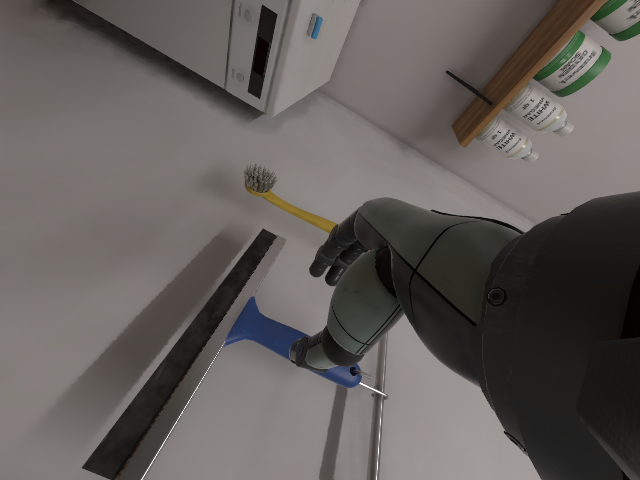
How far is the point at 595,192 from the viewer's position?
3.124 ft

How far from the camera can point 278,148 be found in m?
0.576

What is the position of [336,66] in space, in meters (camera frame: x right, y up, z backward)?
(0.067, 0.700, -0.910)

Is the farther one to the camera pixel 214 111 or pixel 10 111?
pixel 214 111

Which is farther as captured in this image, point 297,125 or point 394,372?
point 297,125

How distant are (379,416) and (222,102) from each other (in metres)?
0.738

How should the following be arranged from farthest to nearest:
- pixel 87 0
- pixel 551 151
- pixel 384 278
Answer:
pixel 551 151, pixel 87 0, pixel 384 278

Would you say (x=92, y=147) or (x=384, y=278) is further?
(x=92, y=147)

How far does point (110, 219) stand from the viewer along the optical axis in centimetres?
30.3

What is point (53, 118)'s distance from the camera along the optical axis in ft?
1.185

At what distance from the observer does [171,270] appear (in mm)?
295

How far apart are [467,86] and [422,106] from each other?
17.6cm

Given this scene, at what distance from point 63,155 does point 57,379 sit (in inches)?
12.35

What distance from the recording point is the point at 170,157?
1.350 feet

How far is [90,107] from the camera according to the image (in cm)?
40.6

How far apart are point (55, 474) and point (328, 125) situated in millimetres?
887

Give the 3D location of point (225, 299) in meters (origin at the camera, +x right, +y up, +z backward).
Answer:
(-0.101, -0.064, -0.241)

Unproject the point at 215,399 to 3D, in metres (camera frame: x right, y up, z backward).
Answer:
(-0.110, -0.167, -0.236)

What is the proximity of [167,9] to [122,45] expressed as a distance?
0.229 m

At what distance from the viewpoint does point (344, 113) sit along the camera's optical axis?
3.094ft

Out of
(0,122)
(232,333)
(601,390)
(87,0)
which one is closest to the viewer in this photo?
(601,390)

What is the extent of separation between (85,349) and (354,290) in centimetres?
28.8

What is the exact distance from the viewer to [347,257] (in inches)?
7.75
